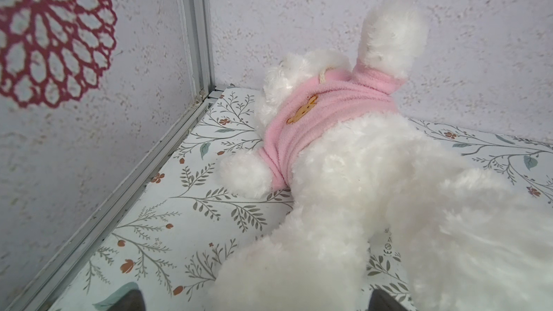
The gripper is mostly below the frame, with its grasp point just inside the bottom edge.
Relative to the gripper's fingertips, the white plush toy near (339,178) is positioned 5.9 centimetres to the right, 0.3 centimetres up and 8.9 centimetres forward.
